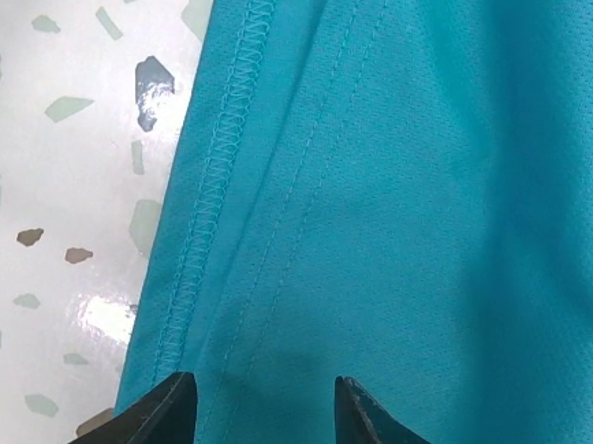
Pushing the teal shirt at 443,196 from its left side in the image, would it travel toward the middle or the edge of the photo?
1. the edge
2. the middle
1
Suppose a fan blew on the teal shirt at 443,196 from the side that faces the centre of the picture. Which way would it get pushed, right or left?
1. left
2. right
2
